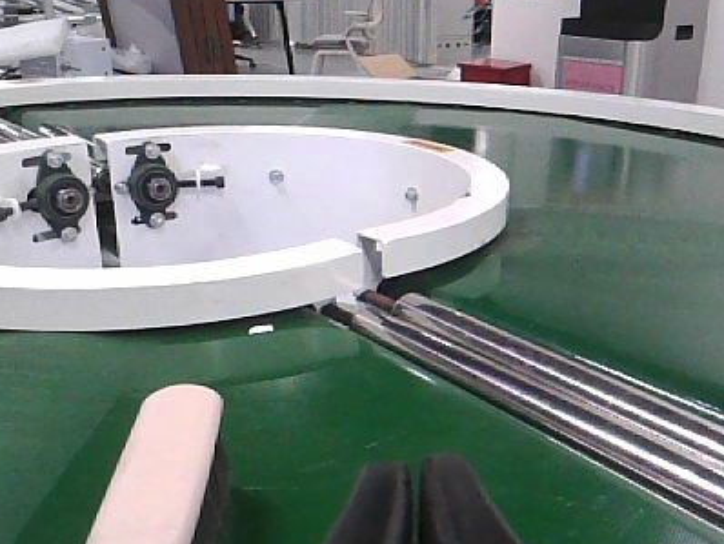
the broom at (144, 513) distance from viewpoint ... 13.0 in
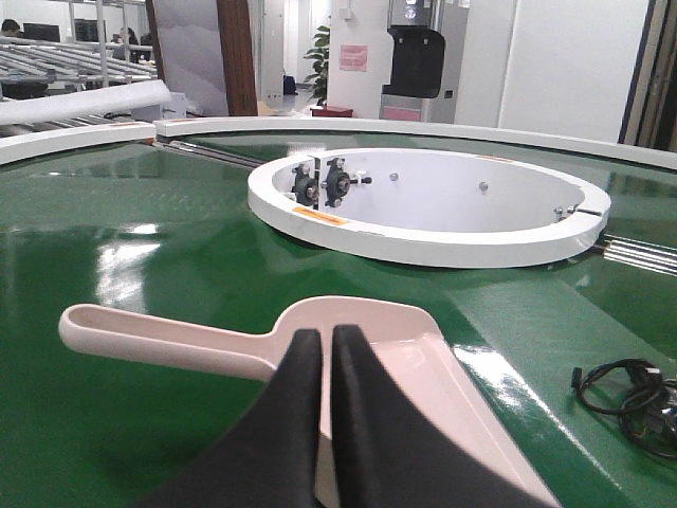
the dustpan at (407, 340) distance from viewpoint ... 18.1 in
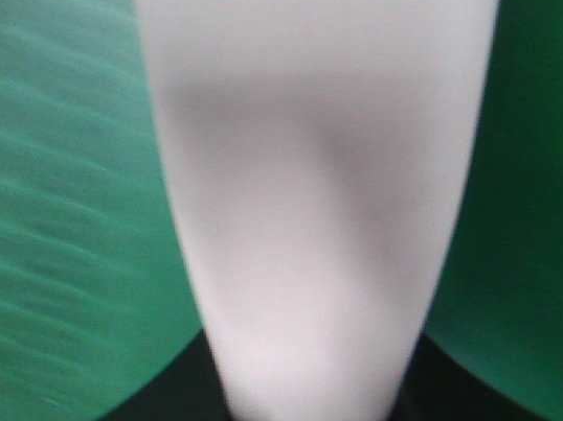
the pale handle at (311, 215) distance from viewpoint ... 2.8 in
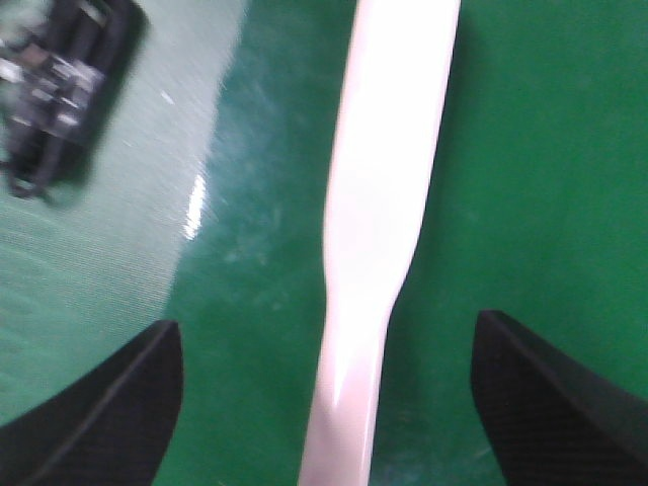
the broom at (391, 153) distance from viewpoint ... 7.7 in
